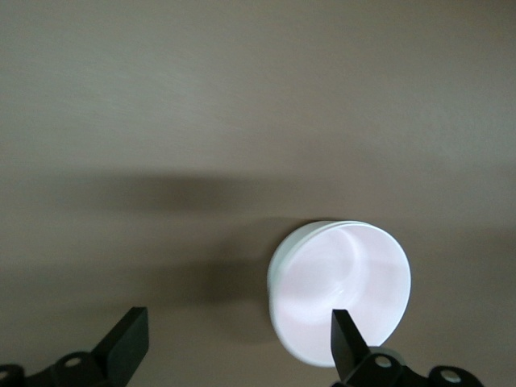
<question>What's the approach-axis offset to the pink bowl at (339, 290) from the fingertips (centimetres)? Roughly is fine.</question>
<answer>13 cm</answer>
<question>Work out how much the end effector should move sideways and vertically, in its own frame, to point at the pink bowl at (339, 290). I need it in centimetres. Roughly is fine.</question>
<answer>right 9 cm; down 4 cm</answer>
